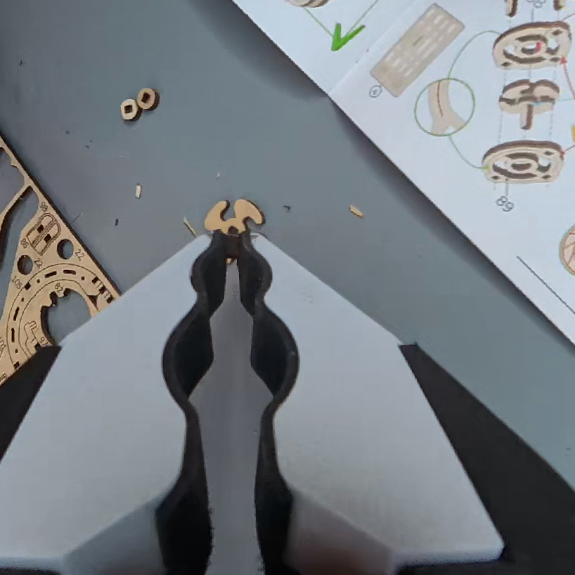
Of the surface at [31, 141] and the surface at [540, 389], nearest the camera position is the surface at [540, 389].
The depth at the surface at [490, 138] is 15 cm.
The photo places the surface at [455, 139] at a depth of 15 cm.
